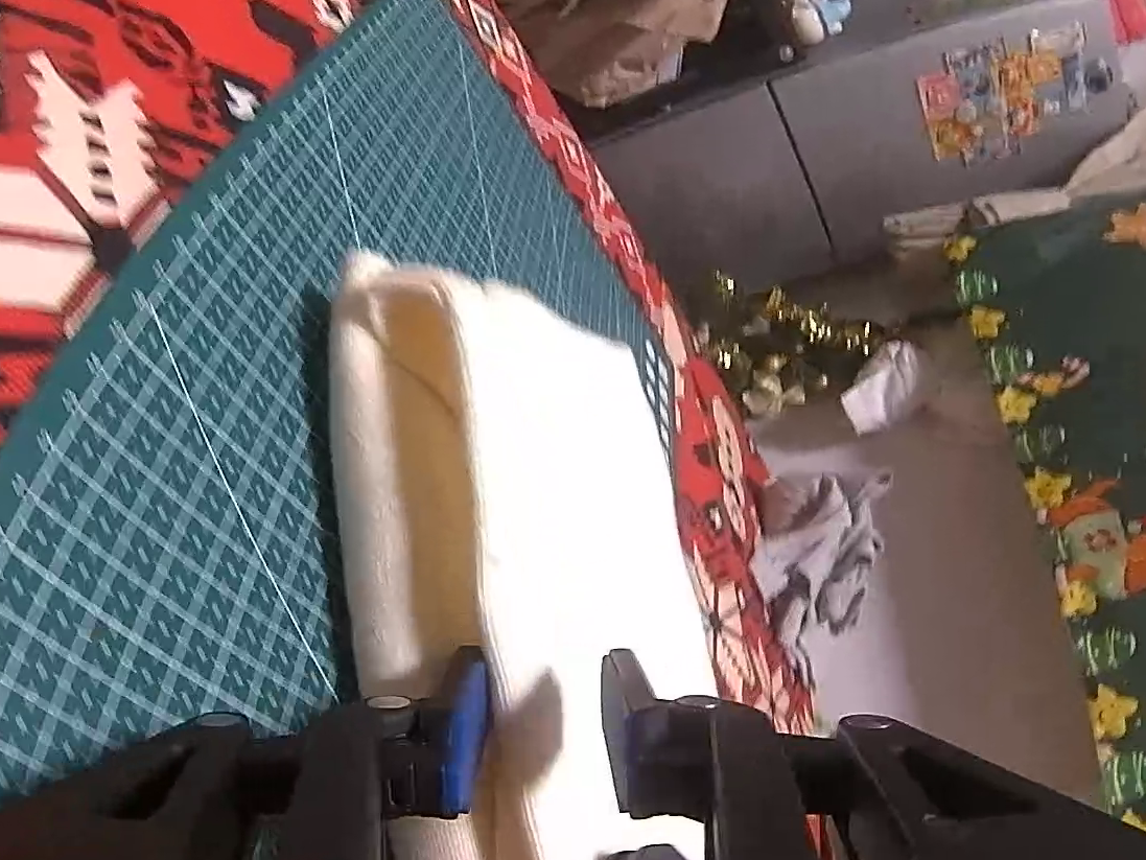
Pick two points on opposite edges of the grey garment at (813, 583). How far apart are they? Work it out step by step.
Physical size ~ 16.6 cm
Edge pixels: (801, 676), (828, 474)
Apparent size = sqrt((828 - 801)**2 + (676 - 474)**2) = 204 px
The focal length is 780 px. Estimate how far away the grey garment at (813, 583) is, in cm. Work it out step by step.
Depth = focal length * physical size / apparent size = 780 * 16.6 / 204 = 63.5 cm
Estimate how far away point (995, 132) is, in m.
1.342
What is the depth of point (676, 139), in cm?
150.1
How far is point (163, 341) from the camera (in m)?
0.148
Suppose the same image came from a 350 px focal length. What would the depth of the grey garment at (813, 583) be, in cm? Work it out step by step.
Depth = focal length * physical size / apparent size = 350 * 16.6 / 204 = 28.5 cm
